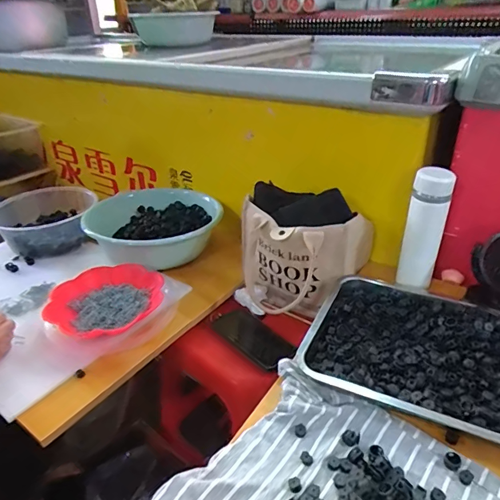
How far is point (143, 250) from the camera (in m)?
0.924
